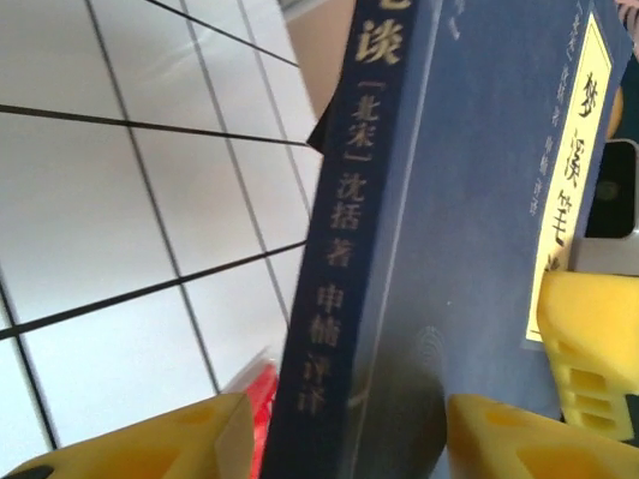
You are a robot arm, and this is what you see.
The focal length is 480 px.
The spot at <262, 0> is at a depth of 52.4cm.
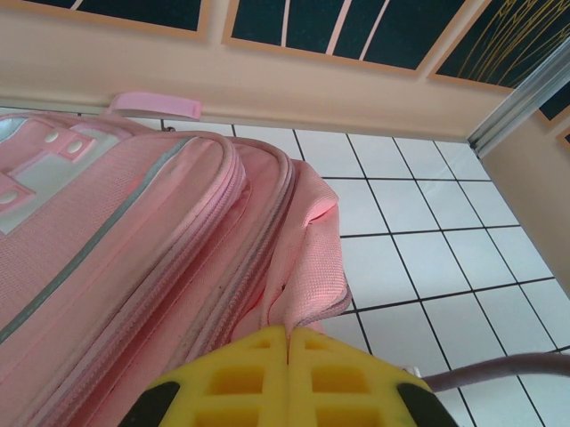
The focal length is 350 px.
The spot at <215, 115> is at a depth of 52.8cm.
